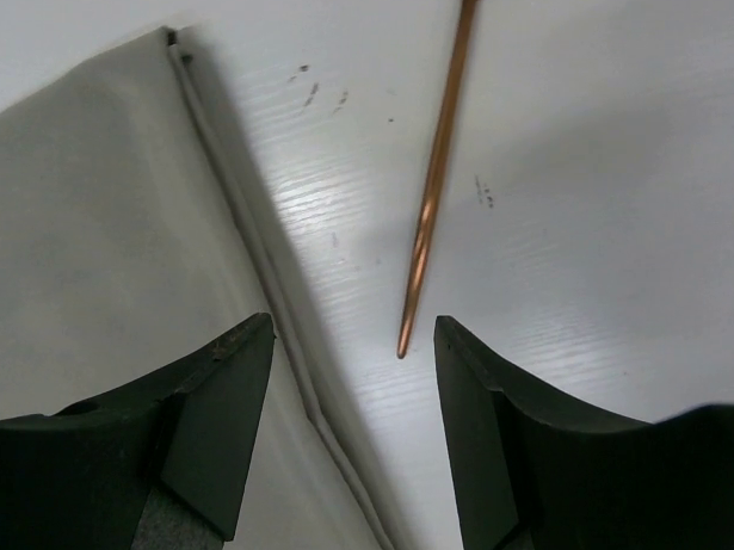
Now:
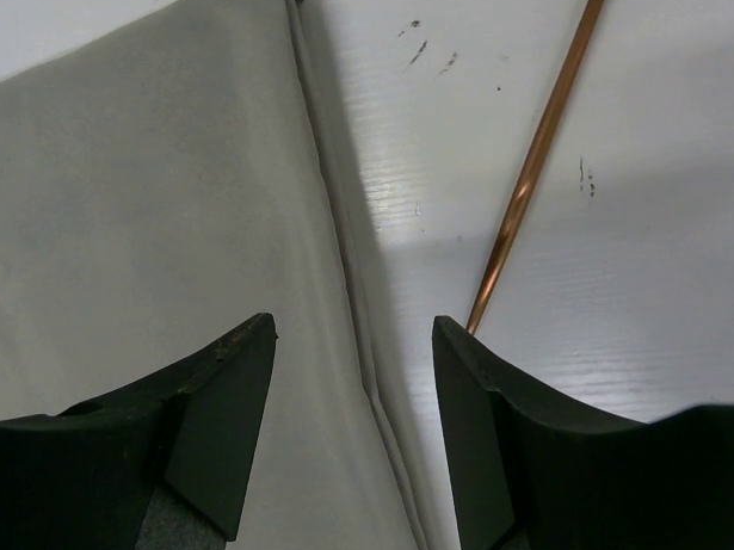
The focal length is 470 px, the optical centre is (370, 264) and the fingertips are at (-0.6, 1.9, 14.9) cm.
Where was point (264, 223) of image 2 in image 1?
[189, 277]
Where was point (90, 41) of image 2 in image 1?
out of view
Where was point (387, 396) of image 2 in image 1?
[335, 421]
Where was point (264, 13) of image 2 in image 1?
[155, 78]
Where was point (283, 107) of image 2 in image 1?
[190, 165]
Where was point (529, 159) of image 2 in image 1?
[429, 181]
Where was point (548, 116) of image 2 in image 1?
[438, 140]
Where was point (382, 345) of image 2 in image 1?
[323, 369]
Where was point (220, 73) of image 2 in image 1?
[121, 140]
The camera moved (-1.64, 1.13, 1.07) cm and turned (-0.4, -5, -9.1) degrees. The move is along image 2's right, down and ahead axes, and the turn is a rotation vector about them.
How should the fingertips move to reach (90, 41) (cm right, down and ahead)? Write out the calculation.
In image 1: out of view, so can't triangulate
Depth by eye ≈ 23.0 cm
Right of the camera ≈ -13.9 cm
Down from the camera ≈ -11.1 cm
From the fingertips = (right, down, depth) - fingertips = (-13.9, -11.1, 23.0) - (-0.6, 1.9, 14.9) = (-13.3, -13.0, 8.1) cm
Would the fingertips close on that exact spot? no
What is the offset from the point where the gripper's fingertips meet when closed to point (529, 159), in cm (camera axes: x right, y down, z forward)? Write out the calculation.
In image 1: (429, 181)
Lens distortion: small
Without the rotation = (429, 181) rotated by (0.4, 5, 9.1) degrees = (484, 190)
Shift in x = 484 - 529 = -45 px
Pixels from centre = 484 - 370 = 114 px
Depth = (focal length × move right - pixels from centre × move ahead) / shift = (470 × (-1.64) - 114 × 1.07) / (-45) = (-770.8 - 121.98) / (-45) = -892.78 / (-45) = 19.8 cm
Right of the camera = (x - centre x) × depth / focal length = (529 - 370) × 19.8 / 470 = 6.7 cm
Down from the camera = (y - centre y) × depth / focal length = (159 - 264) × 19.8 / 470 = -4.4 cm
From the fingertips = (right, down, depth) - fingertips = (6.7, -4.4, 19.8) - (-0.6, 1.9, 14.9) = (7.3, -6.3, 4.9) cm
Would the fingertips close on that exact spot? no
